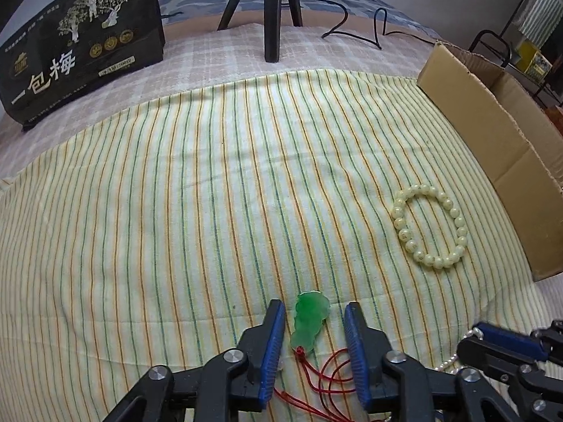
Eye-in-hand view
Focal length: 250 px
Is the green jade pendant at pixel column 312, row 307 more than 3 cm wide, edge to edge? no
Identify whichever of the cardboard box at pixel column 508, row 120 and the striped cloth at pixel column 148, row 238 lies farther from the camera. the cardboard box
How much distance lies between the striped cloth at pixel column 148, row 238 and the cardboard box at pixel column 508, row 120, point to point? 27.2 cm
Can you estimate how long the green jade pendant at pixel column 312, row 307 is? 3.1 cm
